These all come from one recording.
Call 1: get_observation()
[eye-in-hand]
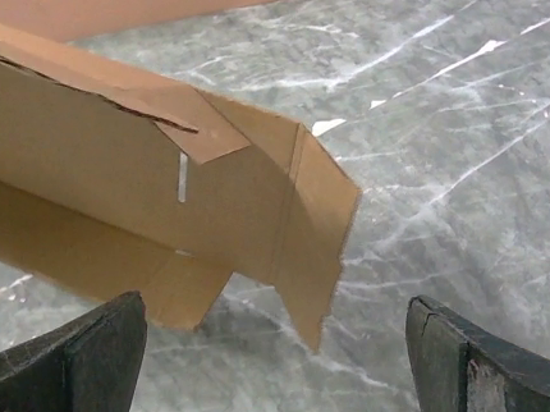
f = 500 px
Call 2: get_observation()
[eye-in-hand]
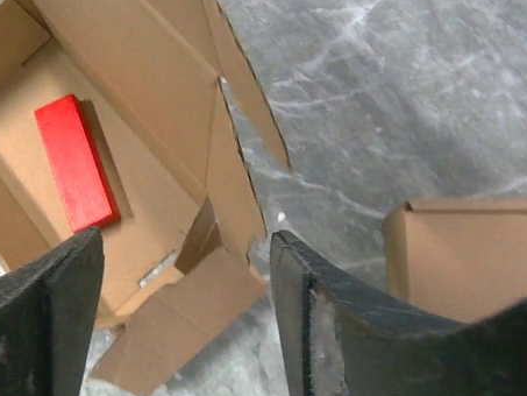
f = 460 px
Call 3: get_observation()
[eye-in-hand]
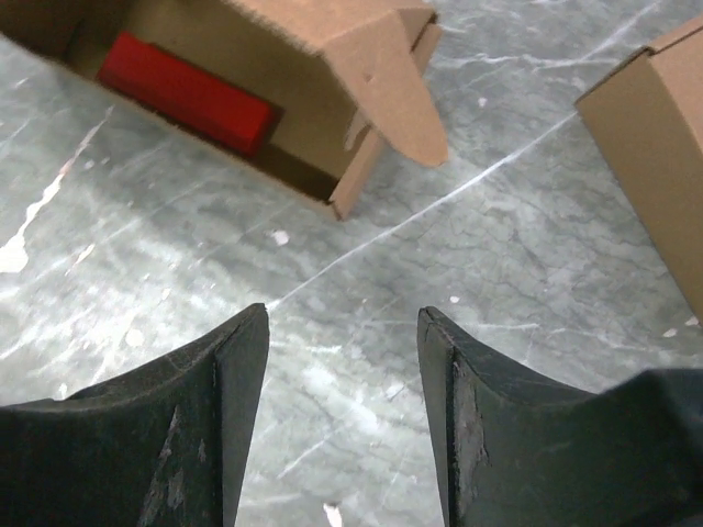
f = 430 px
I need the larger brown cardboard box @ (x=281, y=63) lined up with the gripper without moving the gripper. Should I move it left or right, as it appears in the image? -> Right.
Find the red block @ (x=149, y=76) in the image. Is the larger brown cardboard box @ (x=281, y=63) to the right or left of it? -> Right.
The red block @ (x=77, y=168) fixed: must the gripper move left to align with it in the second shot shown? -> Yes.
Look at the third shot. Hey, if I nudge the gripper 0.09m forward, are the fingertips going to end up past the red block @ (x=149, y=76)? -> No.
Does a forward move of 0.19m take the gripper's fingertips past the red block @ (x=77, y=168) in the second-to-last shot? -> Yes.
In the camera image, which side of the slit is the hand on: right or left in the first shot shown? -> Right.
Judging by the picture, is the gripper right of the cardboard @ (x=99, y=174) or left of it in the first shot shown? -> Right.
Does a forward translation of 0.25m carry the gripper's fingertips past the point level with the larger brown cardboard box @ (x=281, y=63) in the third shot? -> Yes.
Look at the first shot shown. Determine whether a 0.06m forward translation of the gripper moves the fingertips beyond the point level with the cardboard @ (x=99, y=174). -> No.
